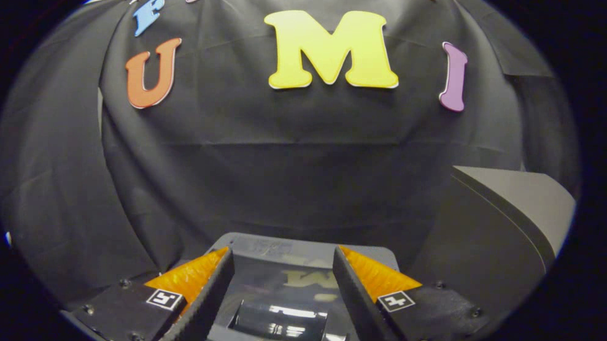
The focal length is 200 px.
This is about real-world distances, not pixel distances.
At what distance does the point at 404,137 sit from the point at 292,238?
0.565 metres

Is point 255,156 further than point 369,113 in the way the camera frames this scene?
Yes

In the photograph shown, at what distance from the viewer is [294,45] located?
449mm

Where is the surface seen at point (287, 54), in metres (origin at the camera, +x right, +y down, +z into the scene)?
(-0.038, -0.373, 0.463)

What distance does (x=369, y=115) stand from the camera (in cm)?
52.1

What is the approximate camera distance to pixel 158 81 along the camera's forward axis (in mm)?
510

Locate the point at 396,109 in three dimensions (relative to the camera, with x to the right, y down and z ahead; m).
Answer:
(0.275, -0.203, 0.505)

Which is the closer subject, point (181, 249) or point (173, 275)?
point (173, 275)

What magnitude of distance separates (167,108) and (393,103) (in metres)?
0.745

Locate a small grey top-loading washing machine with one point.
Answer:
(283, 324)

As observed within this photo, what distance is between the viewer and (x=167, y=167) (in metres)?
0.631

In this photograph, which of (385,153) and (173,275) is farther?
(385,153)

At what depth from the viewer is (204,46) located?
0.464 m

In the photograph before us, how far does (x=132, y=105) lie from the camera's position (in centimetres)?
54.1

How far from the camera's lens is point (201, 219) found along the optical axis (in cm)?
70.9

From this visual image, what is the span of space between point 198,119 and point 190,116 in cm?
3.6

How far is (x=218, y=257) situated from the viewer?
12.1cm

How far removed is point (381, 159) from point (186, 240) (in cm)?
92.2
